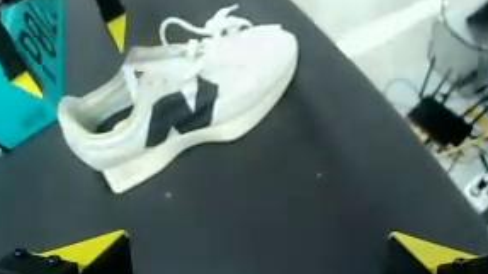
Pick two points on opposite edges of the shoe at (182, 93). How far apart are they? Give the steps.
Physical size: about 13.2 cm
Edge pixels: (147, 47), (220, 142)
Apparent size = sqrt((220 - 147)^2 + (142 - 47)^2) = 120 px
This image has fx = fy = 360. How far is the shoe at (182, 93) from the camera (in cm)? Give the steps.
Depth = focal length * physical size / apparent size = 360 * 13.2 / 120 = 39.6 cm
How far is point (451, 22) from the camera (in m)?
0.988
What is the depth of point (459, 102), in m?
1.056
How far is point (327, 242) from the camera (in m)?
0.317
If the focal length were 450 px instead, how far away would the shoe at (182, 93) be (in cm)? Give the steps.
Depth = focal length * physical size / apparent size = 450 * 13.2 / 120 = 49.5 cm
